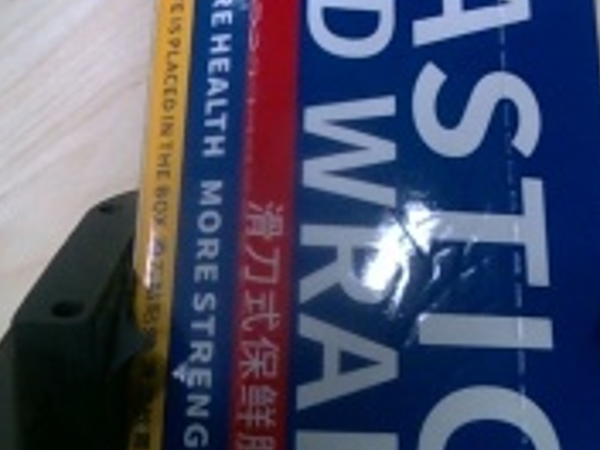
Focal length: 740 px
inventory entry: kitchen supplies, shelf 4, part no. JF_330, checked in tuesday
> What's the range from the camera to the spot at pixel (209, 294)? Give it in m. Leave out the unit.
0.082
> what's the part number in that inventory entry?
JF_330
> Can you estimate how far the spot at pixel (107, 414) is from the food wrap box near (410, 175)? Give it in m. Leave out the unit.
0.042
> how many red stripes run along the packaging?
just one
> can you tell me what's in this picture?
a close-up of a blue, red and yellow box of plastic food wrap turned sideways, with a dark gripper part at the left and a pale wood-look surface behind it.
